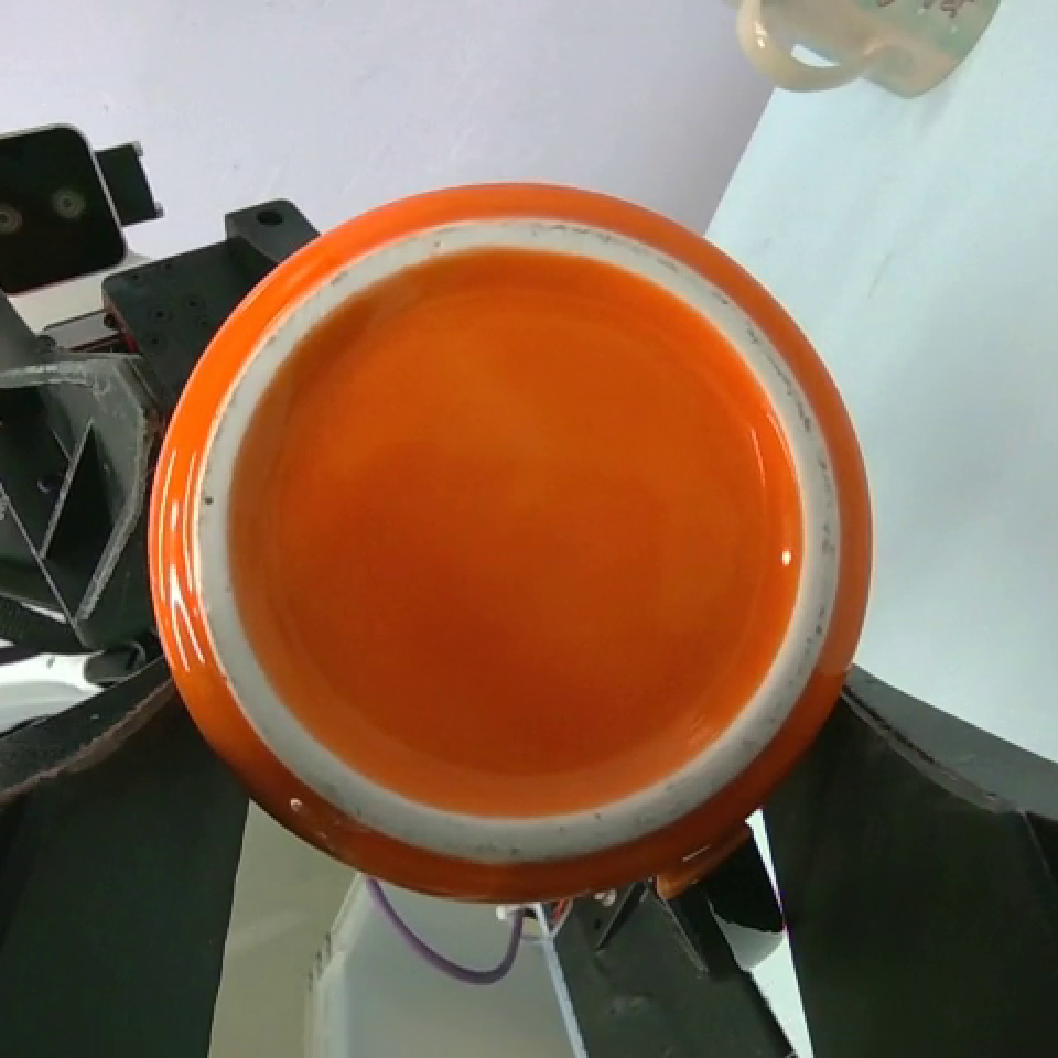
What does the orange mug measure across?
81 millimeters
